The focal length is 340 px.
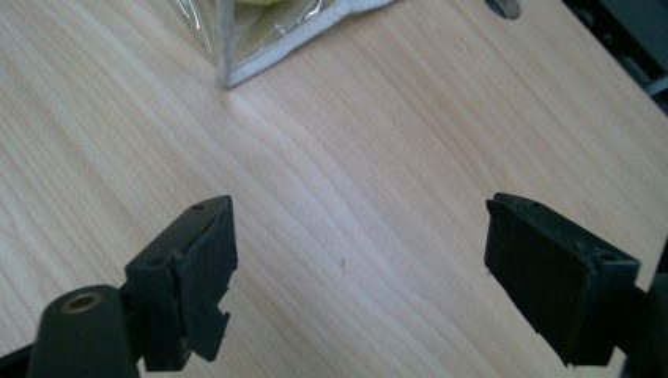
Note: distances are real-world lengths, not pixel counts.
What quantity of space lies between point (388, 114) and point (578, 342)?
18.4 centimetres

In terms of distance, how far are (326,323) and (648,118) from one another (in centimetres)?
38.6

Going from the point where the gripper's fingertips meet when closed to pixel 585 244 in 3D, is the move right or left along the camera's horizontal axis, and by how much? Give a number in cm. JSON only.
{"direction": "right", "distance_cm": 4.0}

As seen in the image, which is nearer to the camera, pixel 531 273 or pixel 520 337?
pixel 531 273

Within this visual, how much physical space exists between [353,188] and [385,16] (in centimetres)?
14.5

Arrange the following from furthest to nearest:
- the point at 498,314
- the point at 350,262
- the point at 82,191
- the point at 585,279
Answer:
the point at 498,314 > the point at 350,262 > the point at 82,191 > the point at 585,279

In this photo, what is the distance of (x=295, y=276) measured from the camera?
0.175m

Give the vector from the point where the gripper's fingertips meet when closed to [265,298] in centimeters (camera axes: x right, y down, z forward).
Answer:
(-4.2, 4.7, 5.4)

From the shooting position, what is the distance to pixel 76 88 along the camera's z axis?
0.167 m

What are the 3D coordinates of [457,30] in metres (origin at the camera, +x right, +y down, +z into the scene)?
(0.103, -0.131, 0.283)

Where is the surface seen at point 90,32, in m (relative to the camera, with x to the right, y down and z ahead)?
(-0.127, -0.082, 0.178)

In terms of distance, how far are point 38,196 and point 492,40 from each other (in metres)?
0.332

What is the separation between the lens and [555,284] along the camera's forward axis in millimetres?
68

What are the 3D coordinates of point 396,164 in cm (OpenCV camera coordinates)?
(4.0, -1.5, 21.8)

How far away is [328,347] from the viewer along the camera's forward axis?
0.557 feet

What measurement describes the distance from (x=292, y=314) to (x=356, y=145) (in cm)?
10.5

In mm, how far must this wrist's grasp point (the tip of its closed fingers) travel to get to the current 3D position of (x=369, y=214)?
89

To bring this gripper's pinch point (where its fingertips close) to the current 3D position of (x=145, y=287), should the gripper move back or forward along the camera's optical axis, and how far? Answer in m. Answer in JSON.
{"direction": "back", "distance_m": 0.052}

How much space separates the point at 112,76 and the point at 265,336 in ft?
0.498

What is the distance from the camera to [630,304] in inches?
2.39

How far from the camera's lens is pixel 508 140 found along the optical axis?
262 millimetres

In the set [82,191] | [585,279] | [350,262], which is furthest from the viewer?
[350,262]

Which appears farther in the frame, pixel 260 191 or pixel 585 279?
pixel 260 191

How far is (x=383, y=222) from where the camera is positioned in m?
0.202

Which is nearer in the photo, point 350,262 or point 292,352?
point 292,352

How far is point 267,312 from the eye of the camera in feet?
0.542

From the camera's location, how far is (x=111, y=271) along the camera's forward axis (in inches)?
5.84
